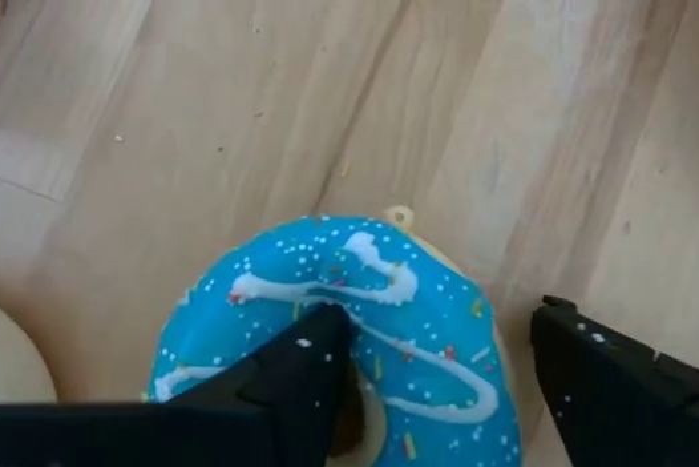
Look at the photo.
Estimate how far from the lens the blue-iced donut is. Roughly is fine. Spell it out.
eighty-three millimetres

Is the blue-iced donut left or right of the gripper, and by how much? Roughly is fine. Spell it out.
twenty millimetres to the left

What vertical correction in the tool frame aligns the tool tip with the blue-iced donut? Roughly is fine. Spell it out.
twenty-three millimetres up

